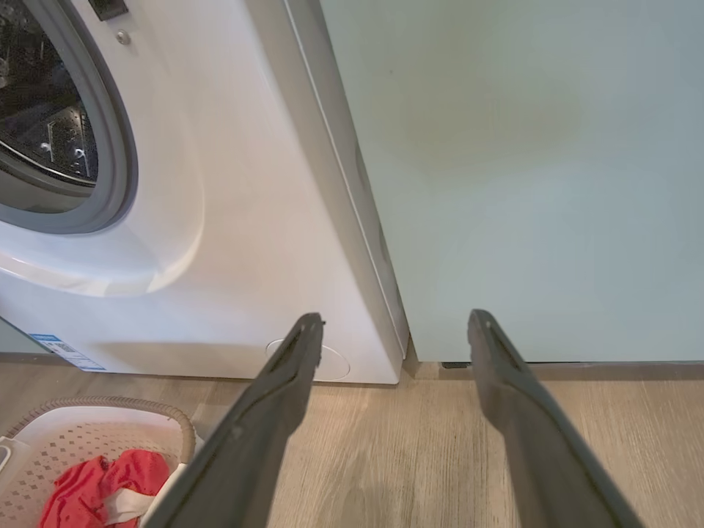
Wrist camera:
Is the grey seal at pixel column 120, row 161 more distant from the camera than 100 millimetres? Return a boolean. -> True
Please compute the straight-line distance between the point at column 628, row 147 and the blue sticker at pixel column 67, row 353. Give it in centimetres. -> I'd say 82.8 centimetres.
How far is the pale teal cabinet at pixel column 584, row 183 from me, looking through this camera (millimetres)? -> Roughly 227 millimetres.
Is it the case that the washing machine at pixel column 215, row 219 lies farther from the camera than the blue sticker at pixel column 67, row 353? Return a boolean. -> False
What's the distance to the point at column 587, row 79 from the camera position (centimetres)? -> I'd estimate 18.3 centimetres.
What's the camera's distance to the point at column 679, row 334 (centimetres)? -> Estimated at 31.8 centimetres.
